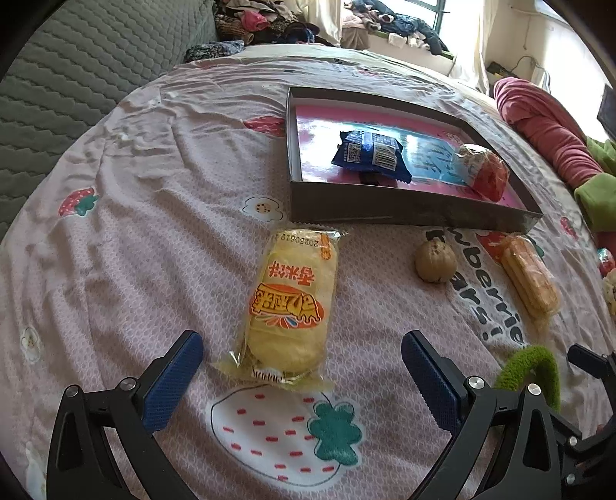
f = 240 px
Who is nearer to the camera, the point at (131, 321) or the point at (163, 214)? point at (131, 321)
Which is closer to the camera if you compare the point at (321, 197) and the point at (161, 377)? point at (161, 377)
Compute the depth of the point at (280, 217) in camera coordinates. I need it in cm. No need to be exact. Number only. 18
Work out how far the point at (363, 209) is from the camera's viewpoint. I need it in cm. No need to be exact. Number only. 17
I want to know how far the point at (150, 227) is from the camera. I need it in cm. No need to be exact. Number only. 15
